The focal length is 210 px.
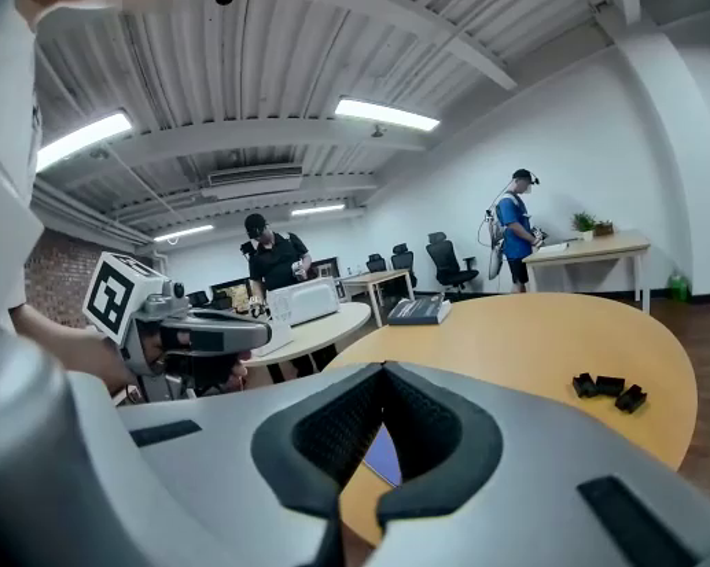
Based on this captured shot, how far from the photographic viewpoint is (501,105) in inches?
63.75

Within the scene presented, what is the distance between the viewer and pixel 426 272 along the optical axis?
156.93 inches

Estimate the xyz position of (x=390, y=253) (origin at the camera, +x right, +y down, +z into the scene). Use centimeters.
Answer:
(85.2, -72.5, 489.2)

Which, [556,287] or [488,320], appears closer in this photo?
[488,320]

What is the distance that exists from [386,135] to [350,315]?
2.743 metres

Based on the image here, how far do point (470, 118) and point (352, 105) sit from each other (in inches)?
74.34

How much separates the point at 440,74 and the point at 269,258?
2725mm

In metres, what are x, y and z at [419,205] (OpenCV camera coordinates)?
(1.196, -1.471, 3.582)

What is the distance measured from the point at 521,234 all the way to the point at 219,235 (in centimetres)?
561.6

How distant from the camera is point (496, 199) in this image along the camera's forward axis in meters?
2.233

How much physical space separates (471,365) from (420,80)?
287.0 centimetres

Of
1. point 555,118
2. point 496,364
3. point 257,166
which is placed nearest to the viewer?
point 496,364

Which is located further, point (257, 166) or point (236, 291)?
point (236, 291)

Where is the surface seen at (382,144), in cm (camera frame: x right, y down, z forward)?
(35.7, -202.4, 261.6)

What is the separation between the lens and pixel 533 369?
343 mm

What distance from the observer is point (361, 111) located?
1.505m

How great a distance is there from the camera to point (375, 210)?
193.47 inches

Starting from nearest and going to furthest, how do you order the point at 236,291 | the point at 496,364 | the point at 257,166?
the point at 496,364
the point at 257,166
the point at 236,291

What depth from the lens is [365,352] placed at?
0.750m

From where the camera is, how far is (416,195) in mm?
3560

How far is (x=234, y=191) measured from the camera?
2912 millimetres

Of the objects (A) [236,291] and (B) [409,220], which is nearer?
(B) [409,220]

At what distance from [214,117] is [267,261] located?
1.864 metres
